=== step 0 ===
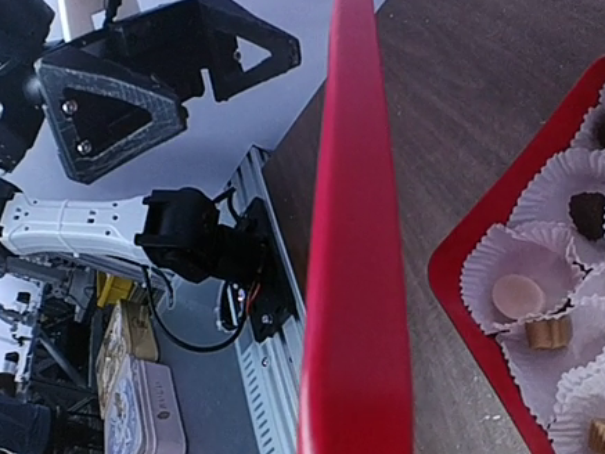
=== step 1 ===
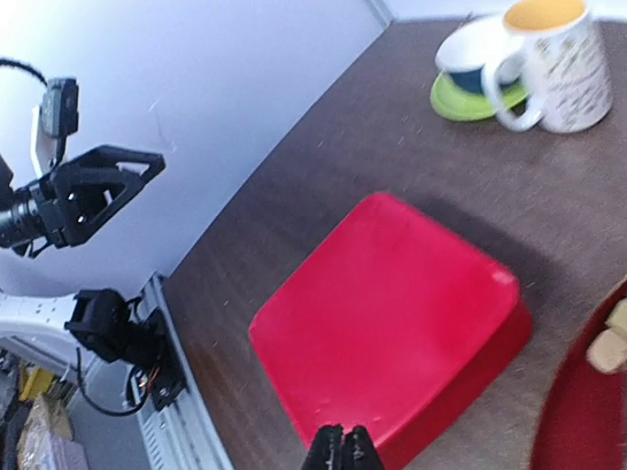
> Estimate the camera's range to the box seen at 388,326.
26.4cm
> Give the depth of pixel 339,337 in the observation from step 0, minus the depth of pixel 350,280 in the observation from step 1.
-26.0cm
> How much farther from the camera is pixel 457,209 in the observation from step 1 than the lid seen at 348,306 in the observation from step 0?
31.0cm
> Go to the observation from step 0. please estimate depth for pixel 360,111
8.0cm
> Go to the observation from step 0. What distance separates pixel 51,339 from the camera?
348.3cm
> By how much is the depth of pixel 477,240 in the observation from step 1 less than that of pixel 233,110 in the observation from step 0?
33.1cm
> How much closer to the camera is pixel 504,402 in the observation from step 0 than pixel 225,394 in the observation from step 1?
20.1cm
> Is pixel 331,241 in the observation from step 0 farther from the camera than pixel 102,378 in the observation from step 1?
no
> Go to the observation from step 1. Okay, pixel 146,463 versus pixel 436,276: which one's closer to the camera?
pixel 436,276
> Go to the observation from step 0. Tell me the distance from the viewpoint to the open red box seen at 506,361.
25.0cm
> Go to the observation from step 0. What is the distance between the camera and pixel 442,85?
41.0cm
